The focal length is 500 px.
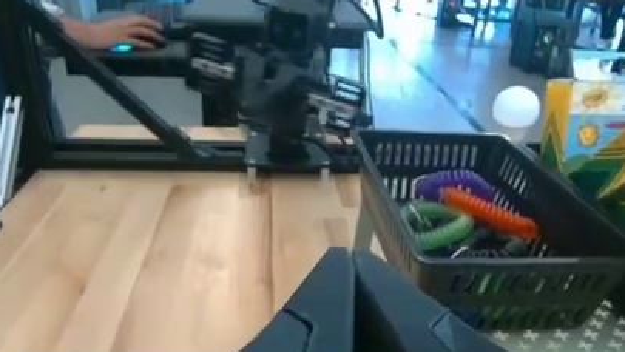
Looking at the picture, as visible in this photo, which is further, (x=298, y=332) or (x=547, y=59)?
(x=547, y=59)

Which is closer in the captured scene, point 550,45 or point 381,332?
point 381,332

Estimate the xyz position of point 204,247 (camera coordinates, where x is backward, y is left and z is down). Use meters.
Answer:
(-0.563, 0.122, 0.081)

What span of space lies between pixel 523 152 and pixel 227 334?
292 millimetres

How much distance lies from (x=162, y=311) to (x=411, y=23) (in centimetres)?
524.9

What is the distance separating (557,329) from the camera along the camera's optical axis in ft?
0.83

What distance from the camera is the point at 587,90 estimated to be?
12.20 inches

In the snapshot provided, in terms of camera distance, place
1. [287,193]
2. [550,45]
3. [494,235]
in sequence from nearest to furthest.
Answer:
[494,235] < [287,193] < [550,45]

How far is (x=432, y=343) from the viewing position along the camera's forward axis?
64mm

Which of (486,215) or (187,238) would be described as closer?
(486,215)

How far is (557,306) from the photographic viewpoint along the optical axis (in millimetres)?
235

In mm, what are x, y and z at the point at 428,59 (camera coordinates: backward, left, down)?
(-4923, -1131, -1141)

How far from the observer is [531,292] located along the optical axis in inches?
8.87

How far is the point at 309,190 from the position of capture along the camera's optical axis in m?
0.71

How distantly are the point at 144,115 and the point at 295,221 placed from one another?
0.27 m

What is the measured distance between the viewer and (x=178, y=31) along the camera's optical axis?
4.099ft

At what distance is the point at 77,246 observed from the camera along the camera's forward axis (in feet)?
1.81

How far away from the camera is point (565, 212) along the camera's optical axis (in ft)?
0.90

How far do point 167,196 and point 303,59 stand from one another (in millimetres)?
287

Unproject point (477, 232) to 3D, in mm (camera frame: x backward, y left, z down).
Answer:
(-287, -94, 32)

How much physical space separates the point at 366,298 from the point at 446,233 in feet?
0.68

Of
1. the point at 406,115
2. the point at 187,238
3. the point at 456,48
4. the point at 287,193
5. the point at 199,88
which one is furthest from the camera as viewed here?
the point at 456,48

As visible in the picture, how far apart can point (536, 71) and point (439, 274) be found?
4957 millimetres
